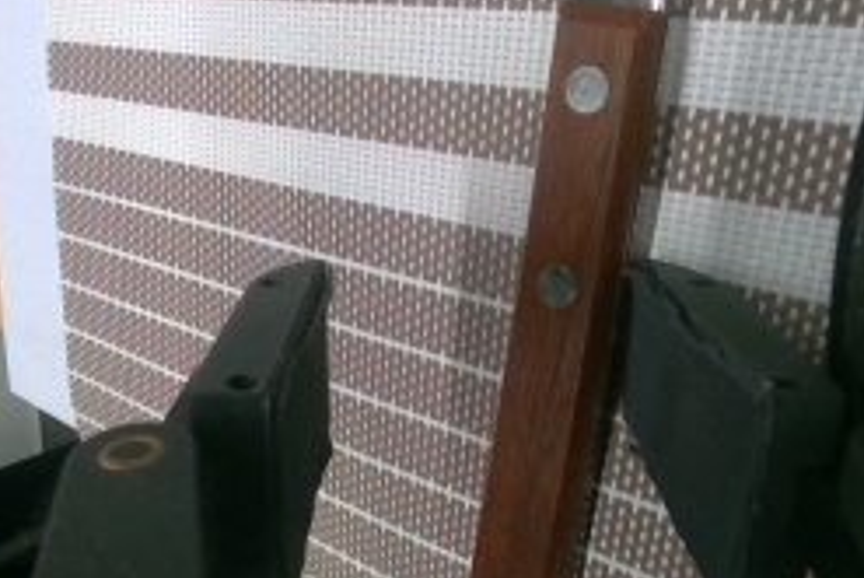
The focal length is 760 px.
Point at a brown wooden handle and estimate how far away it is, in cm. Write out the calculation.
Location: (610, 36)
Endpoints: (516, 308), (610, 323)
Size in pixels = sqrt((610 - 516)**2 + (323 - 308)**2) = 95 px
Physical size ~ 1.3 cm
Distance from the camera = focal length * physical size / size in pixels = 760 * 1.3 / 95 = 10.4 cm
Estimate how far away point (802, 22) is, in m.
0.09
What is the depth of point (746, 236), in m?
0.10
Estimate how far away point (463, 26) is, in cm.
11.9
